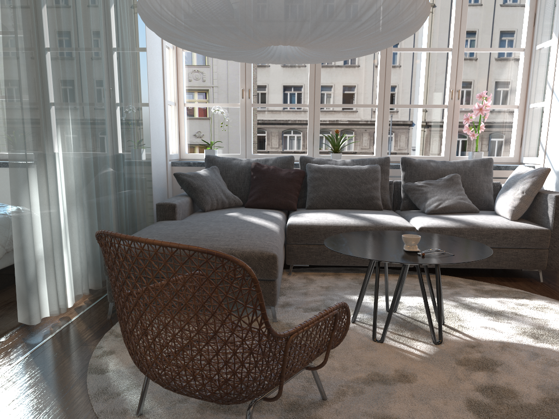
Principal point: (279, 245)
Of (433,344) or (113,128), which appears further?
(113,128)

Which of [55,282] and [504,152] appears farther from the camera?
[504,152]

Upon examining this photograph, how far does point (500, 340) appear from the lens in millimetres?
2452

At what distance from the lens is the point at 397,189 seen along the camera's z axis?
4.40 meters

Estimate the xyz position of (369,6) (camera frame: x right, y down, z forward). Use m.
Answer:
(0.37, -0.99, 1.99)

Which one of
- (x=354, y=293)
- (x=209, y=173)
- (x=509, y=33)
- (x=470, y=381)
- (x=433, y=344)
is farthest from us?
(x=509, y=33)

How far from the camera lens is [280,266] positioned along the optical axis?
8.90 feet

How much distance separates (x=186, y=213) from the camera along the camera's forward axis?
3.82 meters

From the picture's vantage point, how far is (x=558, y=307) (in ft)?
9.75

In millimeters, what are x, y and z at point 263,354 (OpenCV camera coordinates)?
(-44, 306, 1360)

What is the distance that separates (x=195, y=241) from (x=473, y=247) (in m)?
1.50

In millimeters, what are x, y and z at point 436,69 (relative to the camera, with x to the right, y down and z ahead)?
(16490, -18462, 50545)

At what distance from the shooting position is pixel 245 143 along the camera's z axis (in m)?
4.95

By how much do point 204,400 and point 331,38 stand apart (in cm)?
168

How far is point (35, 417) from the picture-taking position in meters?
1.75

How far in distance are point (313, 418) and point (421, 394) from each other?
0.48 meters

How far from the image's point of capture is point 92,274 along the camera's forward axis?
2959 mm

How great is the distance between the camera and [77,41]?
2702 mm

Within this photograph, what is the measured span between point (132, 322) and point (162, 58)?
137 inches

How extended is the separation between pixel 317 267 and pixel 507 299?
144cm

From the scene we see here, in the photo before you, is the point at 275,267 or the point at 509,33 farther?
the point at 509,33

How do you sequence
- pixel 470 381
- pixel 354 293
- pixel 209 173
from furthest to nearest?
pixel 209 173, pixel 354 293, pixel 470 381

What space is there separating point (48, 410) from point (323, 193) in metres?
2.85
